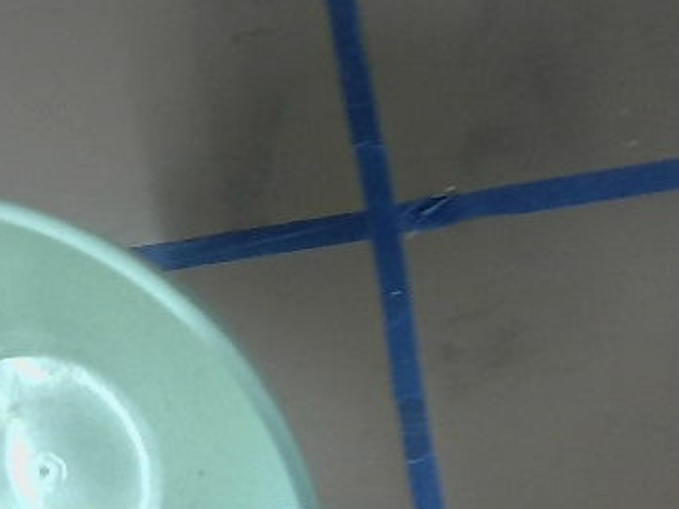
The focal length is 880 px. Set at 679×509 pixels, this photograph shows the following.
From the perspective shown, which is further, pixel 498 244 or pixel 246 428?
pixel 498 244

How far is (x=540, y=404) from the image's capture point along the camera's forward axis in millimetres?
304

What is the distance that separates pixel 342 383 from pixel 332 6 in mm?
127

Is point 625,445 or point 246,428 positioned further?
point 625,445

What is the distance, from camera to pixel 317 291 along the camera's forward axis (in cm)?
30.0

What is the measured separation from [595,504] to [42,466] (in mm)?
201

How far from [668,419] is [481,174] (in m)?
0.103

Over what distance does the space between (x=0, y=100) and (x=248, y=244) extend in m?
0.099

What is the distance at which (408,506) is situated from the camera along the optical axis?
1.020 ft

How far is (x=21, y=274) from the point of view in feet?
0.492

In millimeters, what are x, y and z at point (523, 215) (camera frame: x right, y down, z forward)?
(60, -13, 295)

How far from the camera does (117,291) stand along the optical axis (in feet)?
0.486

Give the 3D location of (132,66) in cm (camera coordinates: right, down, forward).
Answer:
(-6.9, -6.3, 29.0)

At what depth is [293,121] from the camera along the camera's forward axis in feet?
0.957

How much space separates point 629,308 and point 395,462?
9.4 cm

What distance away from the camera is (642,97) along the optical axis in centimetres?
28.9

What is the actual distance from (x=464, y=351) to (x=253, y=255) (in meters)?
0.078

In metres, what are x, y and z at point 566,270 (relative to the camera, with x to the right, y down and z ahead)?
(0.074, 0.005, 0.297)

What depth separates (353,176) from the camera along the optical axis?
294 millimetres

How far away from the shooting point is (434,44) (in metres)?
0.287
